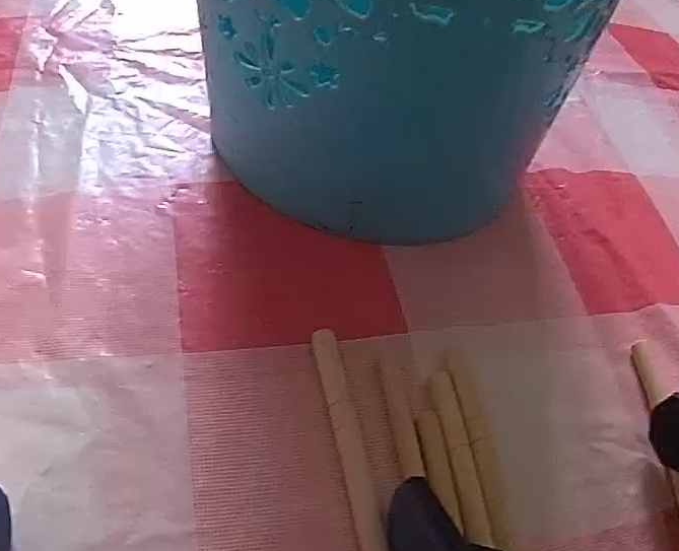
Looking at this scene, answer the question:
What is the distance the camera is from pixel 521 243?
18.1 centimetres

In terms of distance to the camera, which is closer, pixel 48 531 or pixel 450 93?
pixel 48 531

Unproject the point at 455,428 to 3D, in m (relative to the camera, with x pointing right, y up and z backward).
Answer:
(0.027, -0.034, -0.138)

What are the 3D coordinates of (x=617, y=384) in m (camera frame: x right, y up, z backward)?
(0.076, -0.027, -0.155)

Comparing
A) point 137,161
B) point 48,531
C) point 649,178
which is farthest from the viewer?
point 649,178

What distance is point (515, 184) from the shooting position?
177 millimetres

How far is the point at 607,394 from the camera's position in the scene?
5.99 inches

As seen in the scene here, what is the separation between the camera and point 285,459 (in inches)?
5.05

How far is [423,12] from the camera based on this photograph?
11.2 centimetres

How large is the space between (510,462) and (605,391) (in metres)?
0.04

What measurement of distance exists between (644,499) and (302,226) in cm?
11.5

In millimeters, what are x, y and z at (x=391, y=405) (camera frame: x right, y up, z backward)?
(12, -29, -141)

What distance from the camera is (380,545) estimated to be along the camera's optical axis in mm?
119

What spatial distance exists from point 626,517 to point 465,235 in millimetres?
88

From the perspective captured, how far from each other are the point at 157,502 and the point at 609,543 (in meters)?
0.10

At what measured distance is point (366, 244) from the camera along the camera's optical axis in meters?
0.17

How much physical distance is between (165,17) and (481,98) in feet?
0.51

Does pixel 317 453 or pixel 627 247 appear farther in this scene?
pixel 627 247

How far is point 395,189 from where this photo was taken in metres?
0.15

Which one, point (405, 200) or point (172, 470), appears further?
point (405, 200)

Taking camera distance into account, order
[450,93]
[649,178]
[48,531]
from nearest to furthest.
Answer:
[48,531] < [450,93] < [649,178]

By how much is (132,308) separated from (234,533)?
0.198 ft

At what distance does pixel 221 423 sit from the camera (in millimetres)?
131
